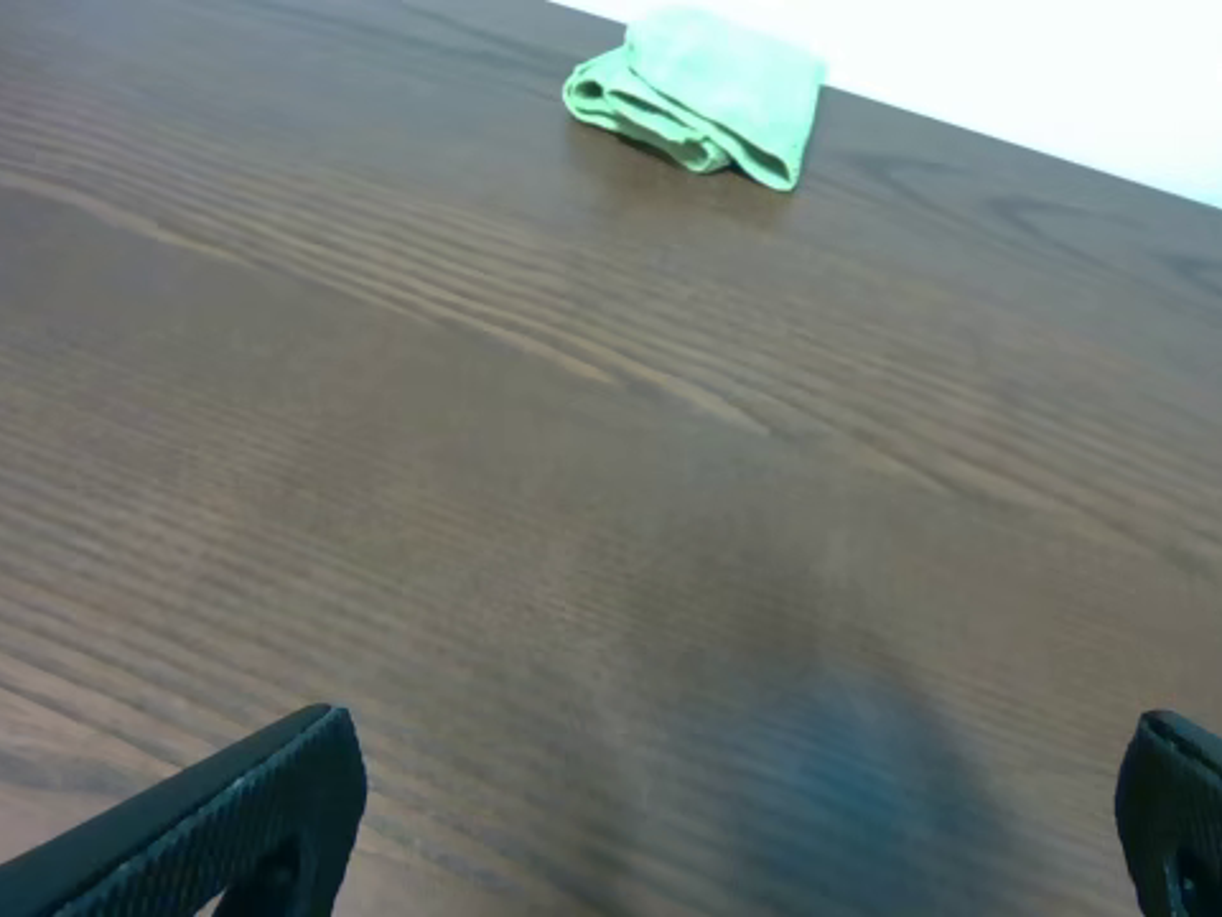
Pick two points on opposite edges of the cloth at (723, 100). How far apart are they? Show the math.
True size ≈ 11.8 cm
Endpoints: (604, 54), (808, 134)
Size in the image = √((808 − 604)² + (134 − 54)²) = 219 px
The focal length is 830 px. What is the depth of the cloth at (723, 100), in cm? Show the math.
Distance from the camera = focal length × true size / size in the image = 830 × 11.8 / 219 = 44.7 cm
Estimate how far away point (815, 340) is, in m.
0.369
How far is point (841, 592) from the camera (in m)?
0.278
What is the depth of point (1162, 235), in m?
0.511
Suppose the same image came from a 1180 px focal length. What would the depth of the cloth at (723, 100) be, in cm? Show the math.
Distance from the camera = focal length × true size / size in the image = 1180 × 11.8 / 219 = 63.6 cm
